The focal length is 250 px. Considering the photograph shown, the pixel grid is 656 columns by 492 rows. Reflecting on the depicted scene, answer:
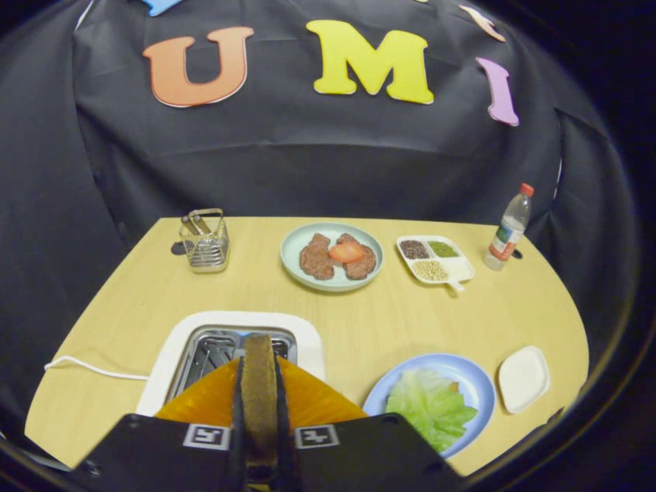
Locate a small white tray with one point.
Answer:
[524,378]

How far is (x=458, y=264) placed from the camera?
0.50m

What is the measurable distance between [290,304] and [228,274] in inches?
5.55

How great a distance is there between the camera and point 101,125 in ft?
1.40

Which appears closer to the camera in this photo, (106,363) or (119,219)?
(106,363)

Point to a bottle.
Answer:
(509, 230)

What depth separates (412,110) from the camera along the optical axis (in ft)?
2.00

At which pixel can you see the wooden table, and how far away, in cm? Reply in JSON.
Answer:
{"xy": [128, 309], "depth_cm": 32.0}

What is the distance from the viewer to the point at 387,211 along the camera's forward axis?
2.601ft

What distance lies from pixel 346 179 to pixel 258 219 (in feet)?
0.95

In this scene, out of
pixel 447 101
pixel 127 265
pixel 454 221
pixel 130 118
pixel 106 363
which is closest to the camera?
pixel 106 363

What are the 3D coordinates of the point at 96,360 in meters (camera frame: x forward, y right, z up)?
(0.213, -0.335, -0.207)

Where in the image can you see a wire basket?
(205, 244)

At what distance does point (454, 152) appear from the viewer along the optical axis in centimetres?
69.0

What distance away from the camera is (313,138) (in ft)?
2.07

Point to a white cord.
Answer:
(89, 367)

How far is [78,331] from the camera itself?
244 mm

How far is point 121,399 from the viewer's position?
179mm

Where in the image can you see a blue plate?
[475, 378]

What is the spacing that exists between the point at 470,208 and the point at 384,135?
45.5 cm

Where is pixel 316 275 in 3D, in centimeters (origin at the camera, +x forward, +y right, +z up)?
(44.2, -2.0, -6.1)

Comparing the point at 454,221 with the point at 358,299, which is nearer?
the point at 358,299

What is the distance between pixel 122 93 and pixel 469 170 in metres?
1.13
